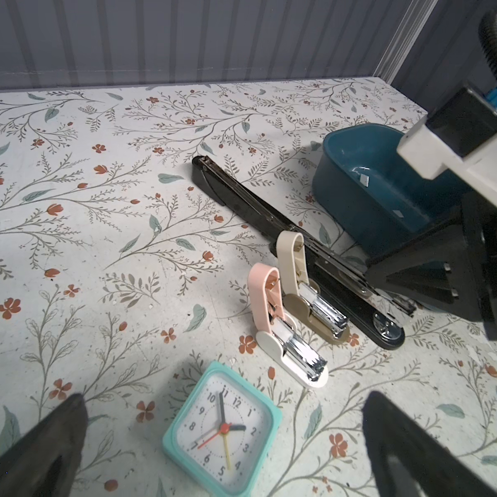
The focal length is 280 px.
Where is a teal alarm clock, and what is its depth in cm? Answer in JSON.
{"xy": [219, 437], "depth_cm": 18.1}
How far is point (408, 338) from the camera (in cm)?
28.0
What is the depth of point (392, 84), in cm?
76.7
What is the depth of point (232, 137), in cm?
43.1
